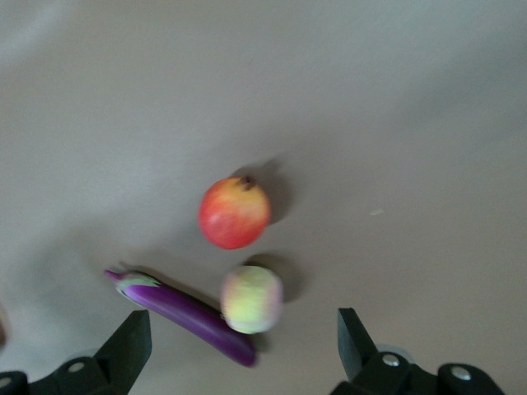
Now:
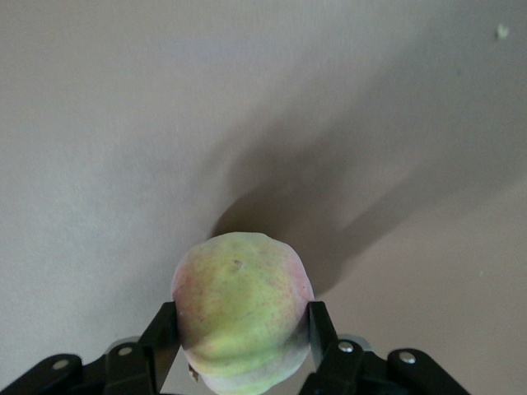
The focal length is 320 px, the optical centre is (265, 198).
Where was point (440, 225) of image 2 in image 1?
[341, 280]
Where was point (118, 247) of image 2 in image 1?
[198, 249]
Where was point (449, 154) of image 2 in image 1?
[349, 251]
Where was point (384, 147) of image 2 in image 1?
[322, 241]
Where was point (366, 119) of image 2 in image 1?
[317, 229]
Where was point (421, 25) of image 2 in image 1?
[344, 201]
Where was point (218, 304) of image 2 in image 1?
[239, 286]
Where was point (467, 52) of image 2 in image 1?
[361, 215]
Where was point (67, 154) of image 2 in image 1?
[190, 206]
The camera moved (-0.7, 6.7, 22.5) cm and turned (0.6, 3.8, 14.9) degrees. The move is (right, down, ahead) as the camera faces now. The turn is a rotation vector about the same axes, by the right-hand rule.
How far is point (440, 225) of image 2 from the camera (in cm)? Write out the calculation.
Match in image 1: (341, 280)
Lens distortion: small
Corrected for the turn = (341, 280) rotated by (-0.6, -3.8, -14.9) degrees = (338, 263)
Parallax in x = 338 - 440 = -102 px
Pixels from centre = 338 - 265 = 73 px
Depth = (focal length * move right - pixels from centre * move ahead) / parallax = (320 * (-0.7) - 73 * 22.5) / (-102) = (-224 - 1642.5) / (-102) = -1866.5 / (-102) = 18.3 cm
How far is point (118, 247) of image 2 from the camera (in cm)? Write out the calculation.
Match in image 1: (198, 249)
Lens distortion: small
Corrected for the turn = (198, 249) rotated by (-0.6, -3.8, -14.9) degrees = (192, 272)
Parallax in x = 192 - 118 = 74 px
Pixels from centre = 192 - 265 = -73 px
Depth = (focal length * move right - pixels from centre * move ahead) / parallax = (320 * (-0.7) - (-73) * 22.5) / 74 = (-224 - (-1642.5)) / 74 = 1418.5 / 74 = 19.2 cm
